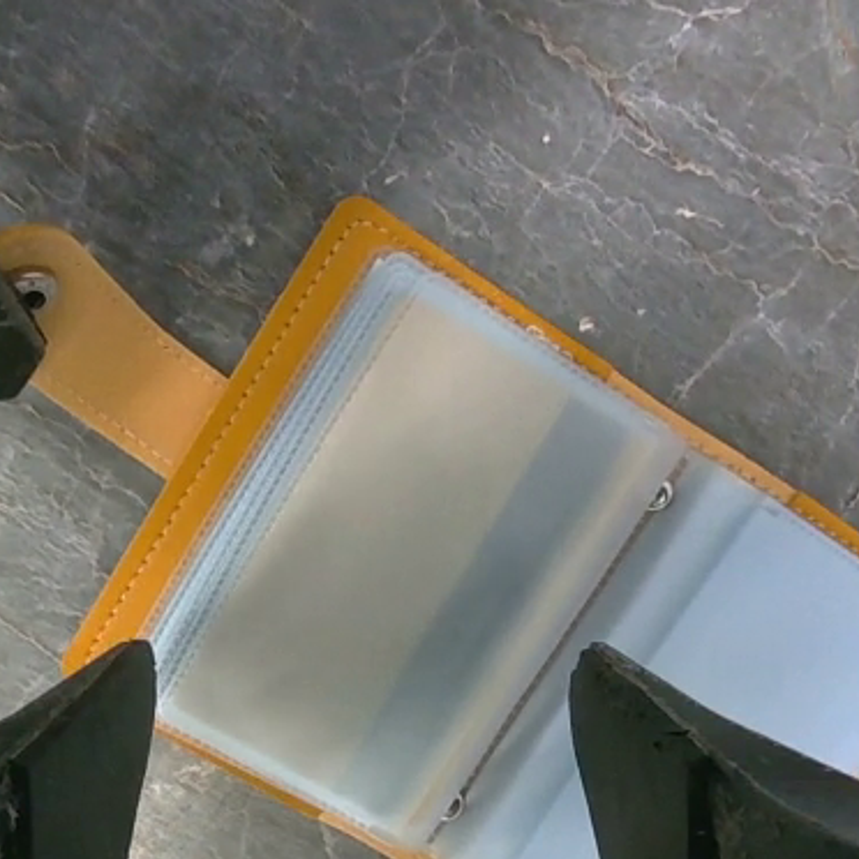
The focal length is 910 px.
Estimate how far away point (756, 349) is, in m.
0.173
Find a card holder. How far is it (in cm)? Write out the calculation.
Pixel: (516, 601)
Endpoints: (276, 794), (579, 344)
Size in the image = √((579 - 276)² + (794 - 344)²) = 543 px
True size ≈ 10.4 cm
Depth = focal length · true size / size in the image = 910 · 10.4 / 543 = 17.4 cm
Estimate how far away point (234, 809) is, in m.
0.181
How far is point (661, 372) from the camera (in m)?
0.172
